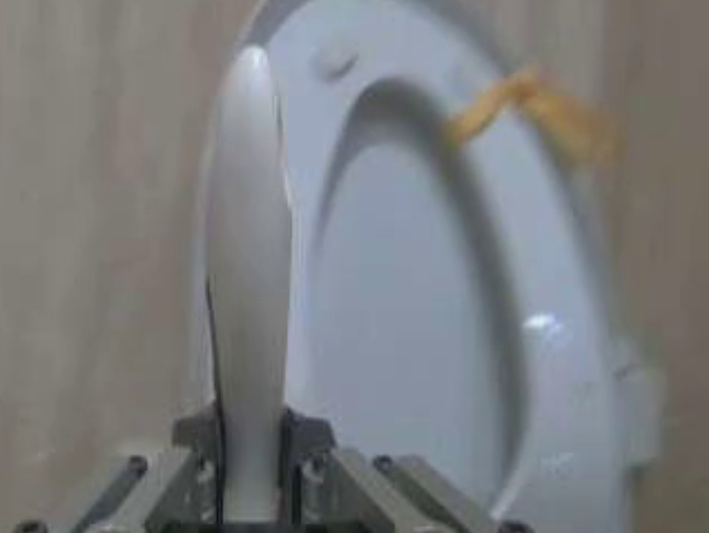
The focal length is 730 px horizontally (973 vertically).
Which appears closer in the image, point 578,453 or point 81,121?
point 578,453

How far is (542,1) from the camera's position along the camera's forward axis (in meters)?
1.06

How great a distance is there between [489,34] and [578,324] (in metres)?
0.22

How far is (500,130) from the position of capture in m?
0.69

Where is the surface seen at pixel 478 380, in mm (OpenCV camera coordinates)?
(109, 78, 701)

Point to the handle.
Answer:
(250, 248)

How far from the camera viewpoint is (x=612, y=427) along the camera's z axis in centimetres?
66.2

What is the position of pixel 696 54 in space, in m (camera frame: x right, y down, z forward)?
(0.422, -0.202, 0.985)

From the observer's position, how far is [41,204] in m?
0.74

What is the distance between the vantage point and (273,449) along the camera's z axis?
193mm

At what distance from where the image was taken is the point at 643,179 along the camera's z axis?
104.8cm

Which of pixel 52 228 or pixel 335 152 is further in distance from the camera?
pixel 52 228

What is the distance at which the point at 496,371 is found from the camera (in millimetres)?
698

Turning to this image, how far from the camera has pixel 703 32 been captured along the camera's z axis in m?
0.98

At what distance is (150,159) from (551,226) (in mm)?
431

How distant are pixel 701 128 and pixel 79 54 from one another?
76.1cm

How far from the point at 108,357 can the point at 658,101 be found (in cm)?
75.7
